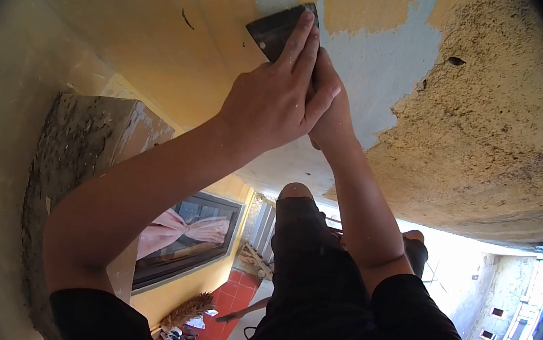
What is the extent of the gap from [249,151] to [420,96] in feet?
0.865

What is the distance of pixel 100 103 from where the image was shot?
221 mm

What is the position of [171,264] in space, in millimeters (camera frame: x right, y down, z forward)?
(-628, 593, 1099)

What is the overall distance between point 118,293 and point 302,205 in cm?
51.7

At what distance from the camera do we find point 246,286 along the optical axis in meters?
2.227

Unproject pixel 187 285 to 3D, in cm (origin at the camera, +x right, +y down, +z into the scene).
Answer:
(-56.3, 78.2, 116.3)

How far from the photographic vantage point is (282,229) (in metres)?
0.599

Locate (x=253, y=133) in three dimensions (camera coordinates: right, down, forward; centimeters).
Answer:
(-1.6, -3.3, 18.6)

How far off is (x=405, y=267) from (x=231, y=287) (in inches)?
96.16

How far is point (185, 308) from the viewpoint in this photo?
42.62 inches

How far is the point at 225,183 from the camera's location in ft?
4.799

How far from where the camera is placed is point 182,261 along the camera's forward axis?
4.087 feet

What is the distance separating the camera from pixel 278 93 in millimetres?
182

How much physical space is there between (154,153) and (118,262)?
20.1cm

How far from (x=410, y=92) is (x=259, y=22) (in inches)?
9.06

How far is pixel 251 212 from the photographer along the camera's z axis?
2409 millimetres

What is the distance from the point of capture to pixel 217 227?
1857 mm
